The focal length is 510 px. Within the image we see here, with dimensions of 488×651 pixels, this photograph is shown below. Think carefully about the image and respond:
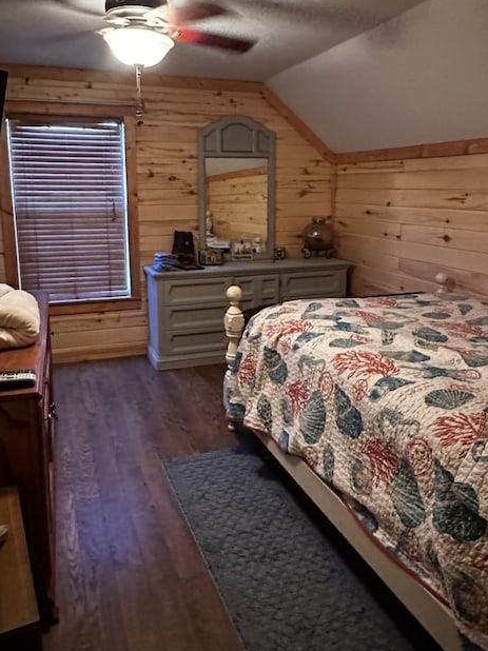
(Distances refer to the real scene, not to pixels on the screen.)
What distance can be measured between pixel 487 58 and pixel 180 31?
60.5 inches

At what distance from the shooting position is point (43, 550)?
1.67 meters

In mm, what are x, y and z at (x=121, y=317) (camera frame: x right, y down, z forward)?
(-1035, -74, 4323)

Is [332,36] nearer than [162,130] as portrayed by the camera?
Yes

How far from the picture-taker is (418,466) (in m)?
1.54

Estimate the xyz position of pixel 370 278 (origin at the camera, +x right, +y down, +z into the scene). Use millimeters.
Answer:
(1067, -406, 4359)

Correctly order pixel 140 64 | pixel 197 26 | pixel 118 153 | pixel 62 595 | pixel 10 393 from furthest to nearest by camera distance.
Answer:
pixel 118 153
pixel 197 26
pixel 140 64
pixel 62 595
pixel 10 393

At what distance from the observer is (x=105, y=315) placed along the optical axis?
168 inches

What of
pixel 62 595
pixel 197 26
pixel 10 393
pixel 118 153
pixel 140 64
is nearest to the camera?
pixel 10 393

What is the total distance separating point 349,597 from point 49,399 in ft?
4.83

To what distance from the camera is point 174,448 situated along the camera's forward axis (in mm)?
2916

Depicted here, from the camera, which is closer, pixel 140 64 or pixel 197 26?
pixel 140 64

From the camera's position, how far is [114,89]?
3862mm

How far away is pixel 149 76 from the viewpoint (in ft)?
12.9

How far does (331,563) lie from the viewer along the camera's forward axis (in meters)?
2.09

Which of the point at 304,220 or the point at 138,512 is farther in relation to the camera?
the point at 304,220

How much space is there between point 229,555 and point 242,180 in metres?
3.19

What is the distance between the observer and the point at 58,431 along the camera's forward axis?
3080mm

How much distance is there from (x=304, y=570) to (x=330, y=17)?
102 inches

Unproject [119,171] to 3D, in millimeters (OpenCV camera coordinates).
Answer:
(-1013, -1259, 4053)

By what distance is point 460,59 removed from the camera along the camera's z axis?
260cm

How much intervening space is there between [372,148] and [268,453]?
2621 mm

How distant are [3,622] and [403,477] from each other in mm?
1116
